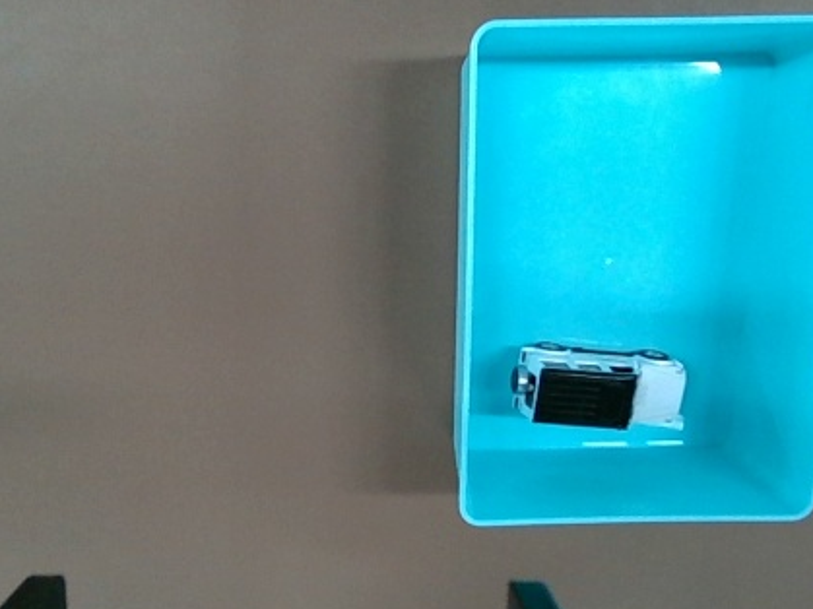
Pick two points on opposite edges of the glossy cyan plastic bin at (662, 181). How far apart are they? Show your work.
True size ~ 31.9 cm
Edges: (665, 520), (675, 20)
Size in pixels = sqrt((675 - 665)**2 + (520 - 20)**2) = 500 px
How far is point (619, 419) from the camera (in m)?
0.54
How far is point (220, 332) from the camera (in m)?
0.58
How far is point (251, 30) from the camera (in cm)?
52.6
